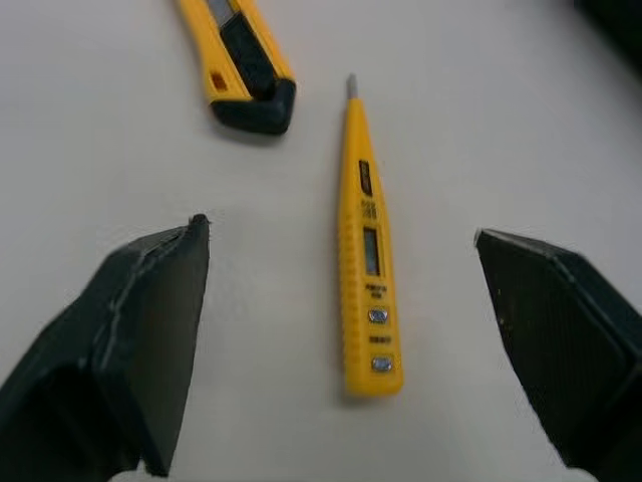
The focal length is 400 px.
Quick one: the point at 138,454 or the point at 329,228, which is farther out from the camera?
Answer: The point at 329,228 is further away.
Please report the distance between the lens and the point at 403,357.
Answer: It's 12.3 cm away.
If I'm looking through this camera, how far away is the point at 288,91?
Answer: Depth: 15.6 cm.
